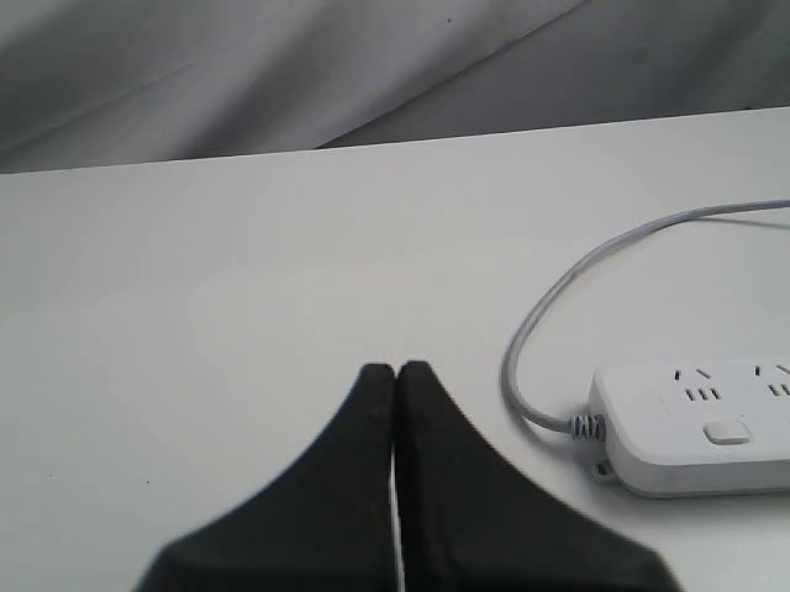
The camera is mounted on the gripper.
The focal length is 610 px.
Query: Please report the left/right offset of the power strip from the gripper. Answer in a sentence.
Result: Measured left/right from the fingertips, the power strip sits 5.6 inches right.
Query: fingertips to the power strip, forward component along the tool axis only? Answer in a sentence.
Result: Measured along the approach axis, the fingertips are short of the power strip by 5.8 inches.
